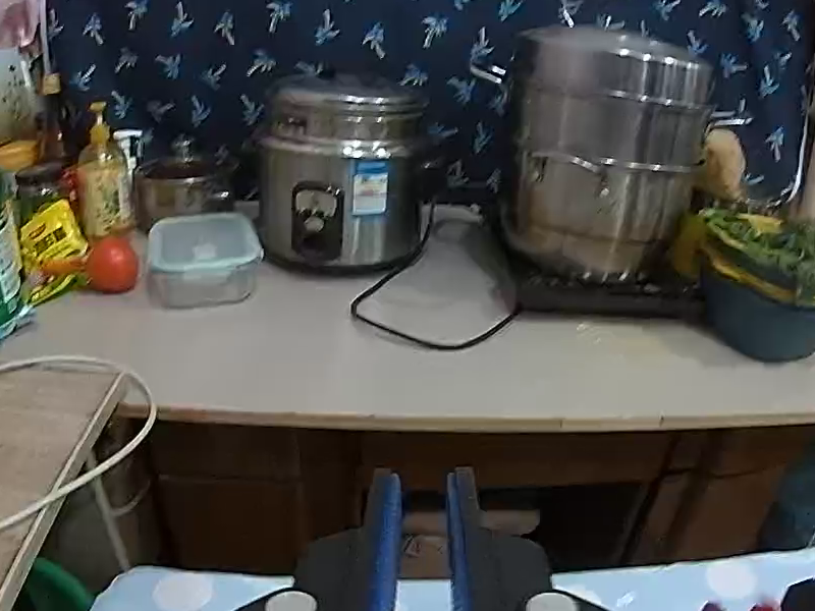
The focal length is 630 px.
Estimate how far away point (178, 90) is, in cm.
102.9
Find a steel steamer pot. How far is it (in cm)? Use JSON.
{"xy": [611, 151], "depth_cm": 73.1}
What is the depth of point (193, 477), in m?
0.782
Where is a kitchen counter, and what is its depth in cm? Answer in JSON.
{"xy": [474, 364], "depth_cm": 71.0}
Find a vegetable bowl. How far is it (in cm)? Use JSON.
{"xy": [774, 289], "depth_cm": 69.7}
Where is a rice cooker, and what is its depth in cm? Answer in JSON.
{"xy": [341, 181], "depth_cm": 80.9}
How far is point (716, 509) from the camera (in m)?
0.897
